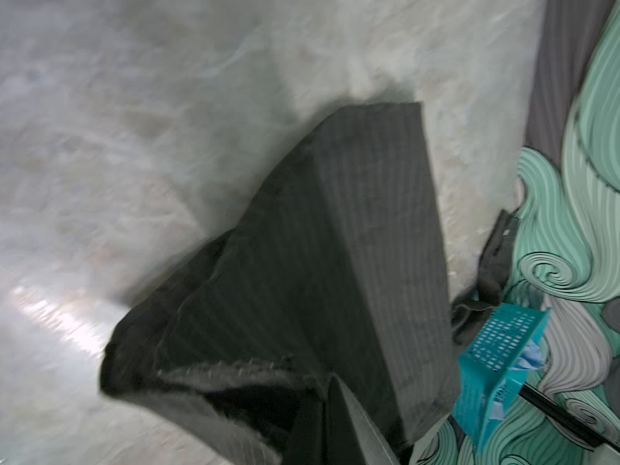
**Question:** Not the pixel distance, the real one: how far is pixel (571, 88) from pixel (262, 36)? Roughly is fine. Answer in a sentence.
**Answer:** Pixel (571, 88) and pixel (262, 36) sit about 47 cm from each other.

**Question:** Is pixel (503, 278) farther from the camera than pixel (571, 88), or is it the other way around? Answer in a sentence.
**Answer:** For pixel (503, 278) versus pixel (571, 88), the deeper object is pixel (503, 278).

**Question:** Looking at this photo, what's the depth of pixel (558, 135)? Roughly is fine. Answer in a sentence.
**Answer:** The distance from the camera to pixel (558, 135) comes out to 41 cm.

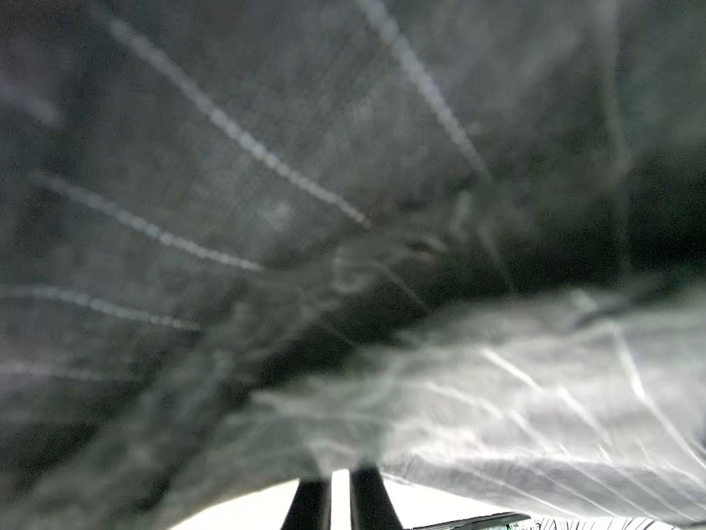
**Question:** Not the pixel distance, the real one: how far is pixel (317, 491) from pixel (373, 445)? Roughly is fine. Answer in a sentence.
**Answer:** Pixel (317, 491) and pixel (373, 445) sit about 2 cm from each other.

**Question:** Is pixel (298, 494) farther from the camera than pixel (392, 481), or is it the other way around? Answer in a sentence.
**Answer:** For pixel (298, 494) versus pixel (392, 481), the deeper object is pixel (392, 481).

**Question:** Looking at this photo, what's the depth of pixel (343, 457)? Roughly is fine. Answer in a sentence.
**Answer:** The distance from the camera to pixel (343, 457) comes out to 8 cm.

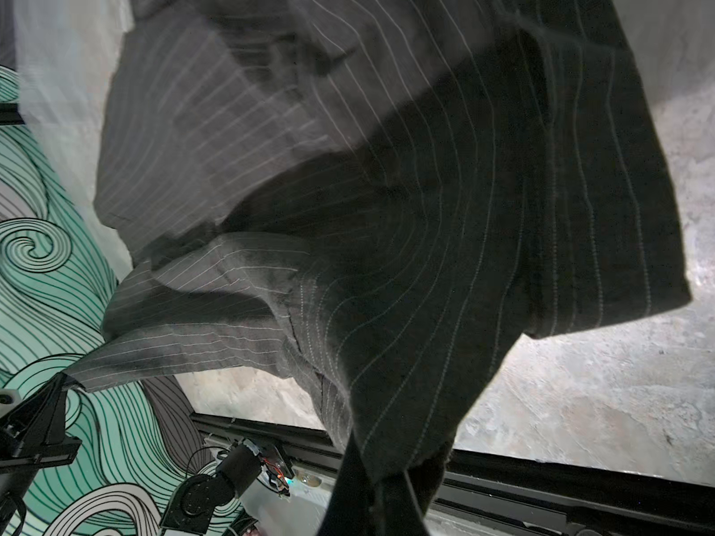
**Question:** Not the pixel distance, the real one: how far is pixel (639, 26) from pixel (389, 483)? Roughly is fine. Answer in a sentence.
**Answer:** Pixel (639, 26) and pixel (389, 483) sit about 18 cm from each other.

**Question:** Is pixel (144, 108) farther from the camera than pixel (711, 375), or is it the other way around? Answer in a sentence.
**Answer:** For pixel (144, 108) versus pixel (711, 375), the deeper object is pixel (144, 108).

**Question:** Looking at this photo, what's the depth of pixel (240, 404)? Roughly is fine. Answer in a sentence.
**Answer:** The distance from the camera to pixel (240, 404) comes out to 55 cm.

